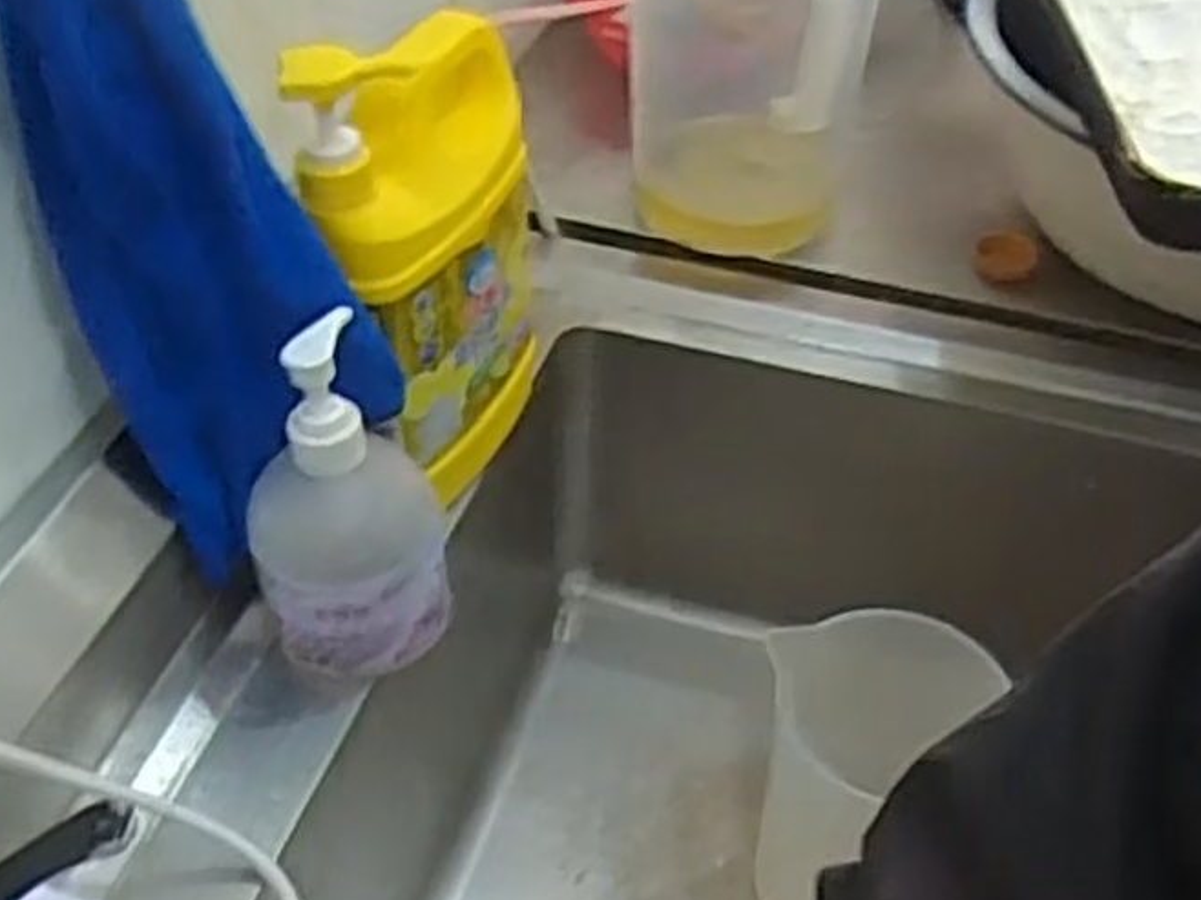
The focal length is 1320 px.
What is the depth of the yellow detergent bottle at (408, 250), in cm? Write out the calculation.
Opposite edges: (384, 48), (462, 503)
True span: about 22.8 cm
Span in the image = sqrt((462 - 384)^2 + (503 - 48)^2) = 462 px
Distance = focal length * true span / span in the image = 1320 * 22.8 / 462 = 65.1 cm
